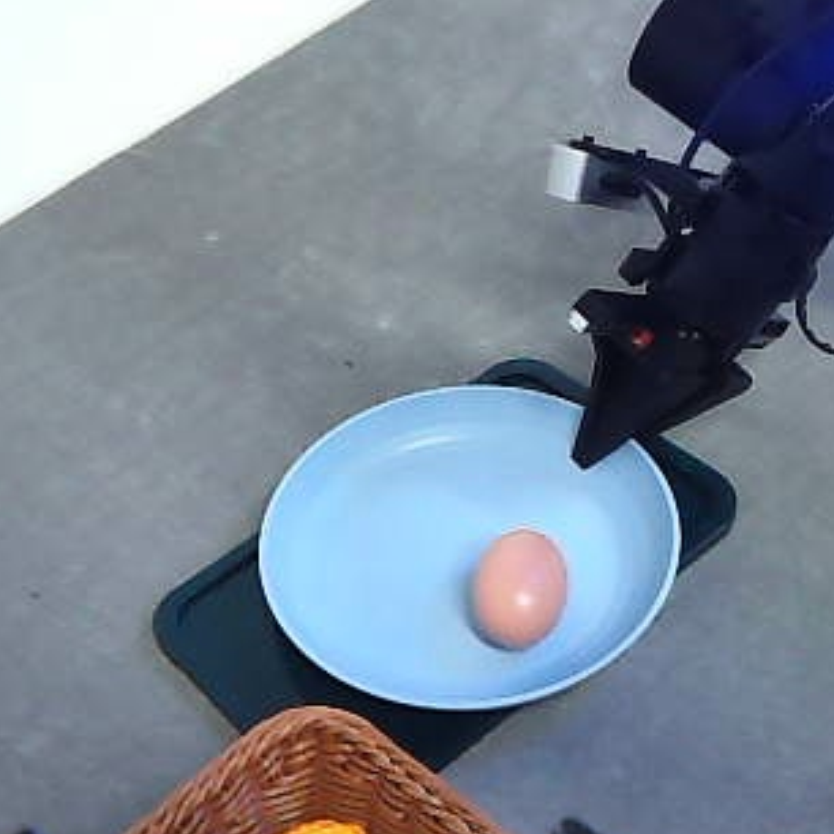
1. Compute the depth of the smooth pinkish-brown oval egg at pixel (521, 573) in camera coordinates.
approximately 58.9 centimetres
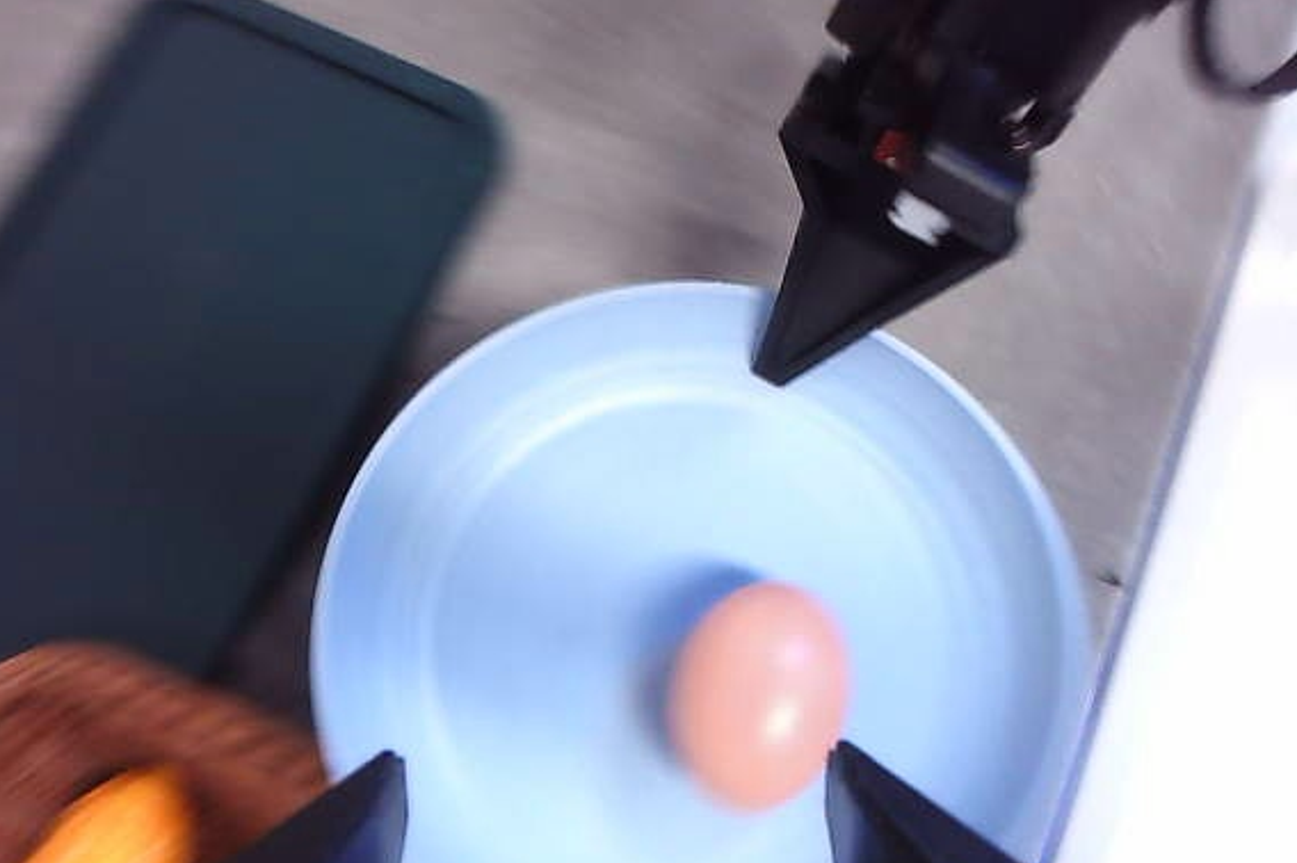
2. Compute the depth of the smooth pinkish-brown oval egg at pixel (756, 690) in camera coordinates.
approximately 26.2 centimetres
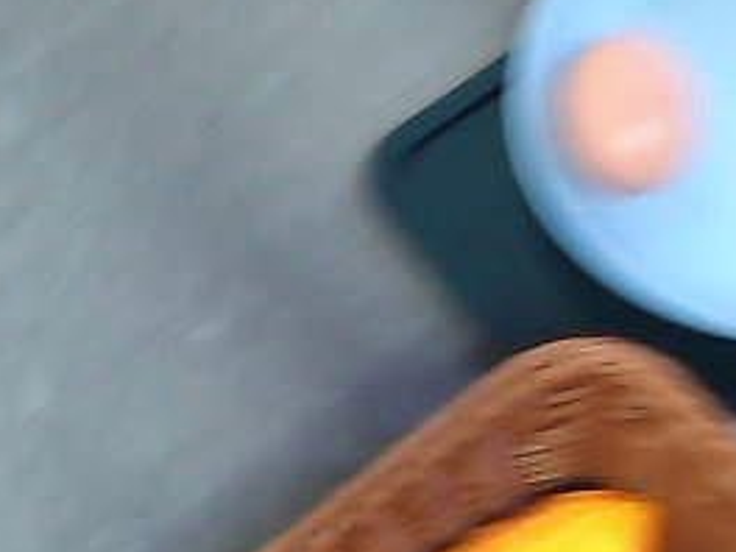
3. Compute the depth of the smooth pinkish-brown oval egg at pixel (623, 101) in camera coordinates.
approximately 42.3 centimetres
